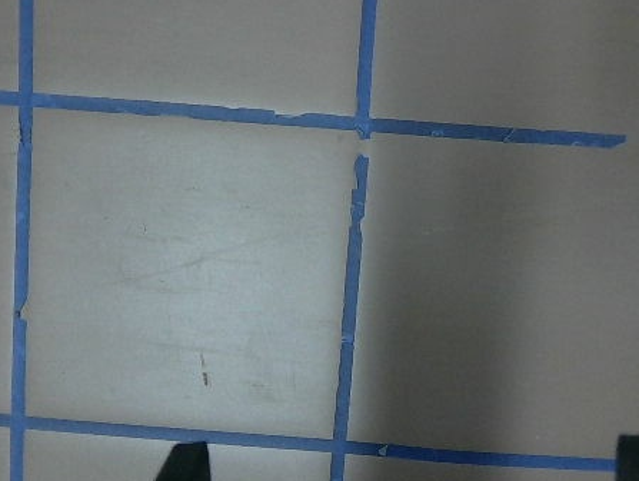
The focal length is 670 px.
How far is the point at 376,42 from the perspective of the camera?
45.2 cm

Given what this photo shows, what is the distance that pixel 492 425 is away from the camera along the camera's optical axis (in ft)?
1.613

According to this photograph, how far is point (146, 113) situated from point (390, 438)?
0.293 meters

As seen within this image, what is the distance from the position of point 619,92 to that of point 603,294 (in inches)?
5.63

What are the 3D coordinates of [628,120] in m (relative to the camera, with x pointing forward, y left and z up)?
(0.449, -0.215, 0.083)

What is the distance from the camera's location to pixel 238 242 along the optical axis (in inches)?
18.98

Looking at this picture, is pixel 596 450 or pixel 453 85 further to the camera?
pixel 596 450

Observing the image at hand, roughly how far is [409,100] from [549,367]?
0.218m

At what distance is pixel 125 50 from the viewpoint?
0.465 m

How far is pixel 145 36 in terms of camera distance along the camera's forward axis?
463 millimetres

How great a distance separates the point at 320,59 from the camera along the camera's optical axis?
17.98 inches

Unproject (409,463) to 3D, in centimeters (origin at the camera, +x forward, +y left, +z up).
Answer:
(50.0, -6.7, -16.5)

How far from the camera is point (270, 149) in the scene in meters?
0.470

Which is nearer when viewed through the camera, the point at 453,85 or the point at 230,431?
the point at 453,85

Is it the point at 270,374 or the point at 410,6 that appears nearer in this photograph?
the point at 410,6

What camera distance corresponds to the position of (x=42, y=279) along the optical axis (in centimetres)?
49.6

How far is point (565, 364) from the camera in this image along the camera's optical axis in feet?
1.576

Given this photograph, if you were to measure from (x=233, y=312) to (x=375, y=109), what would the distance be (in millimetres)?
177

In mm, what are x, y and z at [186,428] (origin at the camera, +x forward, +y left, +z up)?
(507, 97, -138)

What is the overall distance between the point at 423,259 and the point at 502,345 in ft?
0.281

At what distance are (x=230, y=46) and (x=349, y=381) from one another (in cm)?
25.2
